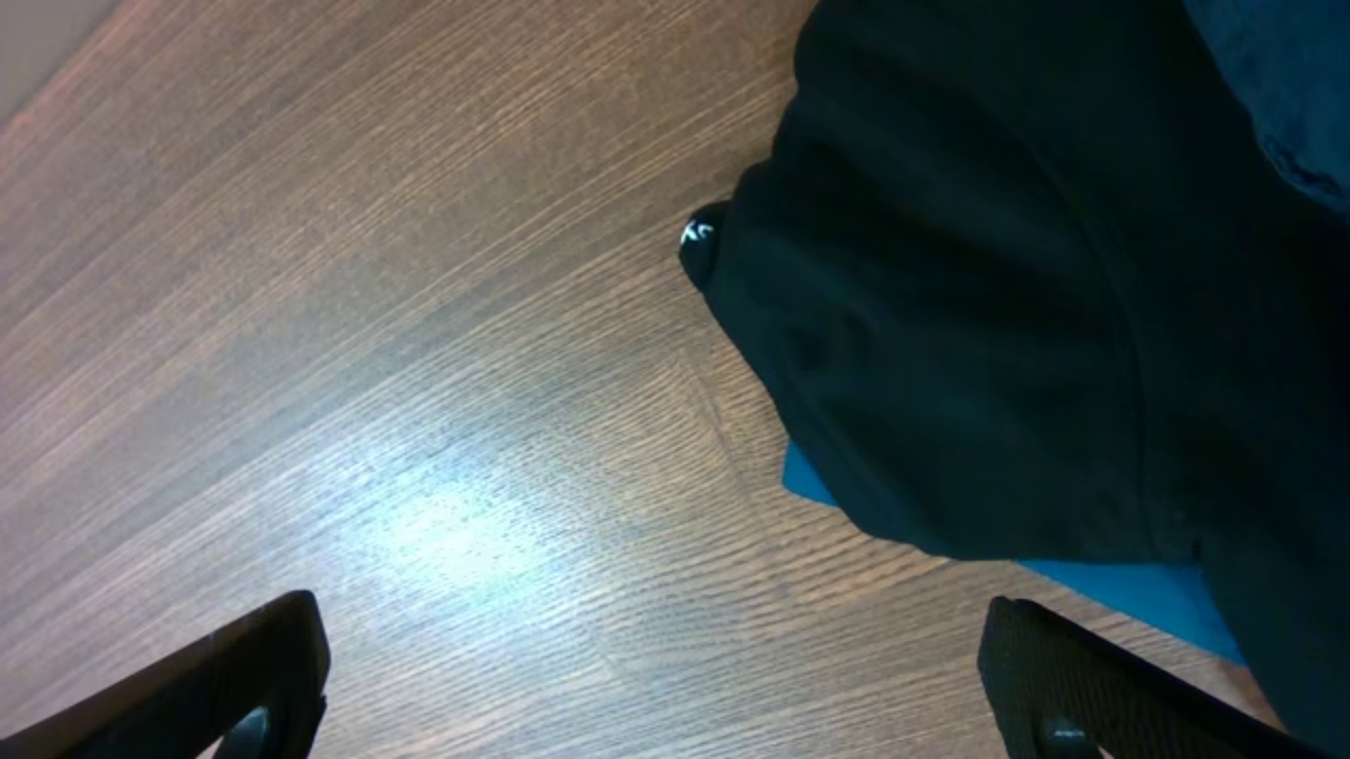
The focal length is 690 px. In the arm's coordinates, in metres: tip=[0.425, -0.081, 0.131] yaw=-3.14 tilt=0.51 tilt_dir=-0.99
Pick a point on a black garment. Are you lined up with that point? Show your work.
Black garment: at (1019, 277)
Where the gripper would land: (791, 482)
Error right in the picture ≈ 0.064 m
Error up in the picture ≈ 0.063 m
Picture right, in the arm's axes = (cos(yaw), sin(yaw)) = (cos(-3.14), sin(-3.14)) = (-1.000, -0.002)
Picture up, in the arm's axes = (-sin(yaw), cos(yaw)) = (0.002, -1.000)
Move = error right × picture right + error up × picture up = 0.064 × (-1.000, -0.002) + 0.063 × (0.002, -1.000) = (-0.064, -0.063) m
Goal = tip + move = (0.425, -0.081) + (-0.064, -0.063) = (0.361, -0.144) m
Length of the move = √((-0.064)² + (-0.063)²) = 0.090 m
Lined up (within 0.02 m)? 0.090 ≥ 0.02, so no
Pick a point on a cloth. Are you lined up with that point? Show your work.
Cloth: at (1150, 591)
Where the gripper would land: (791, 482)
Error right in the picture ≈ 0.102 m
Error up in the picture ≈ -0.026 m
Picture right, in the arm's axes = (cos(yaw), sin(yaw)) = (cos(-3.14), sin(-3.14)) = (-1.000, -0.002)
Picture up, in the arm's axes = (-sin(yaw), cos(yaw)) = (0.002, -1.000)
Move = error right × picture right + error up × picture up = 0.102 × (-1.000, -0.002) + (-0.026) × (0.002, -1.000) = (-0.102, 0.026) m
Goal = tip + move = (0.425, -0.081) + (-0.102, 0.026) = (0.323, -0.055) m
Length of the move = √((-0.102)² + 0.026²) = 0.105 m
Lined up (within 0.02 m)? 0.105 ≥ 0.02, so no
